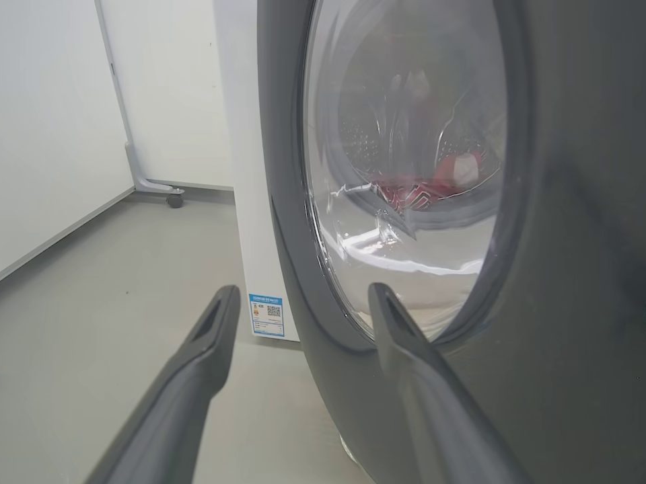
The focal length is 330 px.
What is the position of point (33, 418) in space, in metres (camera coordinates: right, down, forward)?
(-0.465, 0.286, 0.484)

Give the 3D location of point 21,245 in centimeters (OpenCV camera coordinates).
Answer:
(-76.5, 0.9, 76.4)

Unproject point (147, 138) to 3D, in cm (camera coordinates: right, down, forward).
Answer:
(-58.3, -34.1, 104.0)

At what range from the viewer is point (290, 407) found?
539mm

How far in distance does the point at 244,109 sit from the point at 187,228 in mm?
693

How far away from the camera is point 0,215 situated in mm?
701

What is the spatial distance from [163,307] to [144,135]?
0.637 metres

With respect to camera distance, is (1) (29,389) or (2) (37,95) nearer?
(1) (29,389)

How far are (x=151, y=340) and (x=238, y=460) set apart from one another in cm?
30.6

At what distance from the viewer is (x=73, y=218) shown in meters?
0.902

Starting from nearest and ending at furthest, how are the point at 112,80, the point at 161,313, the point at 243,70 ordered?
the point at 243,70 < the point at 161,313 < the point at 112,80

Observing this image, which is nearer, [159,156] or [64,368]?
[64,368]

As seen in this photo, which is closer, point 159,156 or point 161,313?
point 161,313

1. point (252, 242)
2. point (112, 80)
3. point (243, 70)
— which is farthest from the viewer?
point (112, 80)

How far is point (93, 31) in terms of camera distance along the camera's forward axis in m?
0.861

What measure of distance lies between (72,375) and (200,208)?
2.187 feet

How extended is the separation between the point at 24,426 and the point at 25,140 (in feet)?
2.153

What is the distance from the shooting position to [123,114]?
3.304 feet

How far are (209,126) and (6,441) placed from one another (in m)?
0.873

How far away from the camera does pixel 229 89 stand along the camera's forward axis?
39.7 cm

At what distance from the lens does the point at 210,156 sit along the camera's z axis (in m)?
1.051

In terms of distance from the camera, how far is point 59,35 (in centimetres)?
76.7

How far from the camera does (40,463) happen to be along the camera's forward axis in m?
0.430
